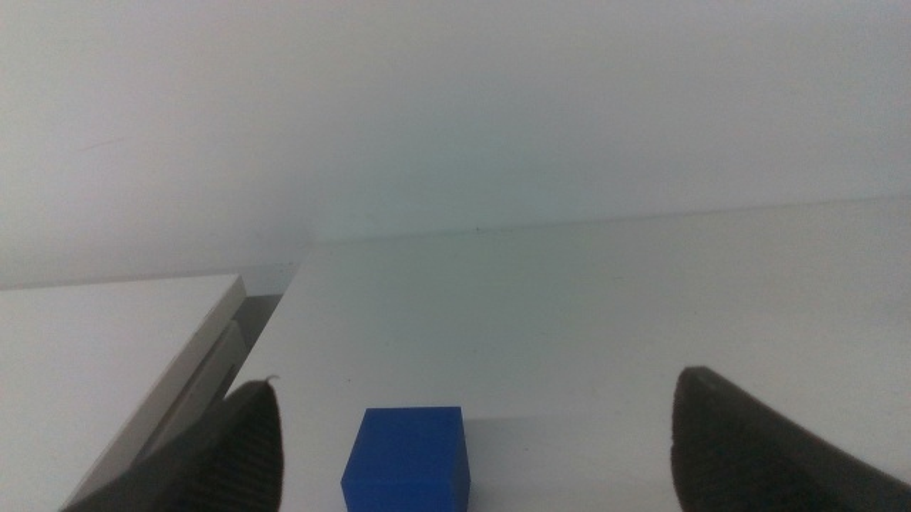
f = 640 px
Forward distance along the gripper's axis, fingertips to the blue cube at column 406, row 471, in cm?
14.0 centimeters ahead.
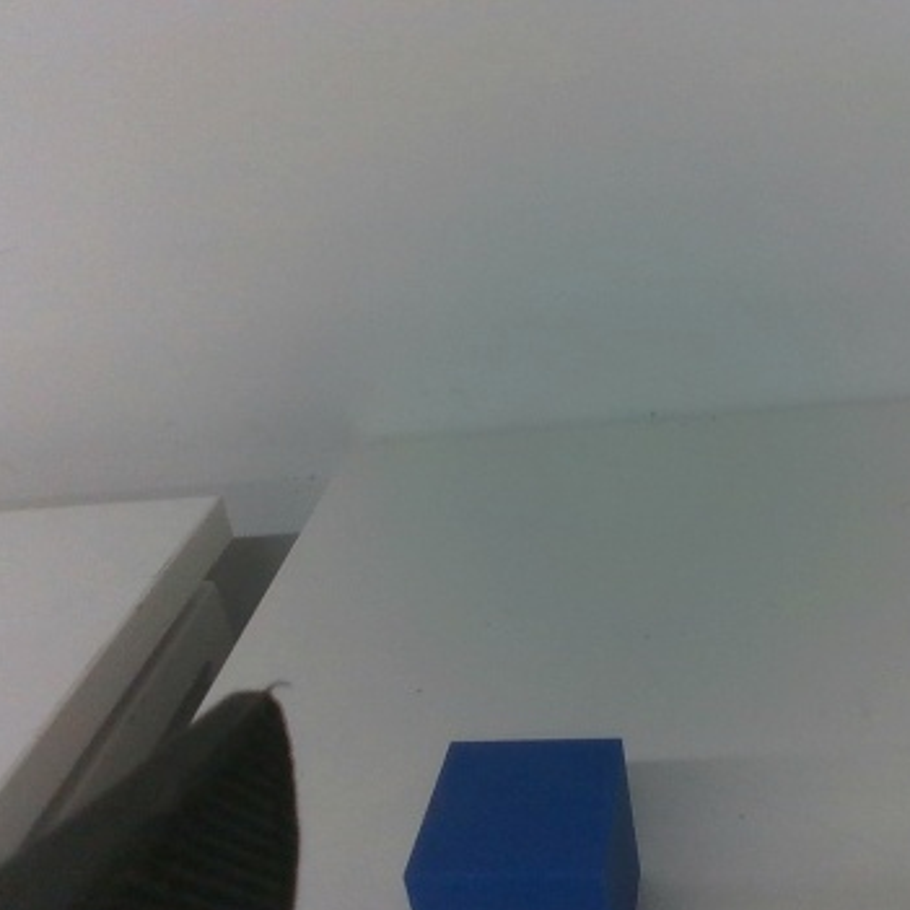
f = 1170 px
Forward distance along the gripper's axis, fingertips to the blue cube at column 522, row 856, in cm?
14.0 centimeters ahead.
